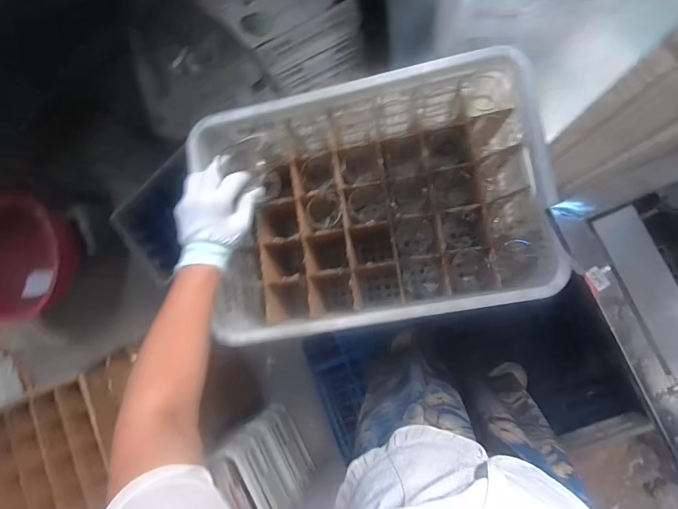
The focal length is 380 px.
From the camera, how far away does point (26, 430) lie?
35.54 inches

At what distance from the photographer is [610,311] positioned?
1.839 ft

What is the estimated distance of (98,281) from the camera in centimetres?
179.3

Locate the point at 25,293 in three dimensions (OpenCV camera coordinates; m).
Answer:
(-1.821, 0.226, 2.233)

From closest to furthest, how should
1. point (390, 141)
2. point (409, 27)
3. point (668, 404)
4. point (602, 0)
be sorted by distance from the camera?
point (668, 404)
point (390, 141)
point (409, 27)
point (602, 0)

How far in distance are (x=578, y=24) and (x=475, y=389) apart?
1.577 metres

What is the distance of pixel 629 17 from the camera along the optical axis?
1543 mm

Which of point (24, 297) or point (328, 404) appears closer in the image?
point (328, 404)

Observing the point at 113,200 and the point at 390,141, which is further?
the point at 113,200

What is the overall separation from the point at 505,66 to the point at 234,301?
0.681 meters

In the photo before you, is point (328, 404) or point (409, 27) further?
point (328, 404)

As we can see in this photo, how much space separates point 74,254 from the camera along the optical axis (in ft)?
5.345

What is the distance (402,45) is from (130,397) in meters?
1.357

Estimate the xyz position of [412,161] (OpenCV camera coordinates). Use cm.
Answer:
(14.4, -18.2, 74.9)

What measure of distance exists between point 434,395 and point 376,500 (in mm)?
275

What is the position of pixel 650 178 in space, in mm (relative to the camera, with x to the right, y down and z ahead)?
(475, -115, 584)

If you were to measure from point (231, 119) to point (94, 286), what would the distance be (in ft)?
4.806

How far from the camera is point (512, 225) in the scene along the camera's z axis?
81.7 centimetres

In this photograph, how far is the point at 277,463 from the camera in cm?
138.1

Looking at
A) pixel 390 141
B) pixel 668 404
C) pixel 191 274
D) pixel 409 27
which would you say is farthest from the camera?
pixel 409 27

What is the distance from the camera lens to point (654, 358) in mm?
548

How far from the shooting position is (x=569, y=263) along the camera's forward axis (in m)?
0.590

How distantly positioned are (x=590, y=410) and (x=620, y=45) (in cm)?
146.6
